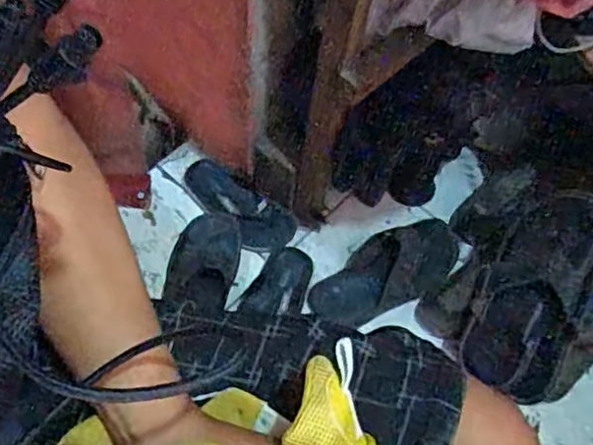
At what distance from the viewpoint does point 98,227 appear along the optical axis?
0.387 metres

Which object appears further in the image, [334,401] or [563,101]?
[563,101]

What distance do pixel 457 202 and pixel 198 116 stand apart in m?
0.467

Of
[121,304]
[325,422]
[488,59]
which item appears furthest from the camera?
[488,59]

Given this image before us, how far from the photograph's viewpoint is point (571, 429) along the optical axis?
94.9 cm

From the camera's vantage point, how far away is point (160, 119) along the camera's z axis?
1058 millimetres

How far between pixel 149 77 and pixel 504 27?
0.531 meters

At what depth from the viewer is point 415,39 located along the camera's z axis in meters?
0.756

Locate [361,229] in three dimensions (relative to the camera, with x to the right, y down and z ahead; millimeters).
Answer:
(101, 10, 1032)

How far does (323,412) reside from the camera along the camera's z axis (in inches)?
13.56

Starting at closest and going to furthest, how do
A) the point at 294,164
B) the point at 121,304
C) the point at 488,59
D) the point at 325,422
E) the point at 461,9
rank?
the point at 325,422, the point at 121,304, the point at 461,9, the point at 488,59, the point at 294,164

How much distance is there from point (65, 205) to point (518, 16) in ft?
1.843

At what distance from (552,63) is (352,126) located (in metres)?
0.264

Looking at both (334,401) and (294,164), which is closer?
(334,401)

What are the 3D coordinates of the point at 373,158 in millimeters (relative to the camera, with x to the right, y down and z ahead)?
(113, -97, 971)

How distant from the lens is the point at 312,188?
1007 millimetres

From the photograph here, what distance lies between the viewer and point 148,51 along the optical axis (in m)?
0.948

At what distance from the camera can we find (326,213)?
3.396ft

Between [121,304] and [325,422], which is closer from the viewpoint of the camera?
[325,422]

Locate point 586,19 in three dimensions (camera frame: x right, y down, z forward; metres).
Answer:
(0.343, -0.244, 0.788)

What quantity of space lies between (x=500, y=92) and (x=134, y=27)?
52.4cm

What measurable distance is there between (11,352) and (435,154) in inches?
31.34

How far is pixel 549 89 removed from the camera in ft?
2.791
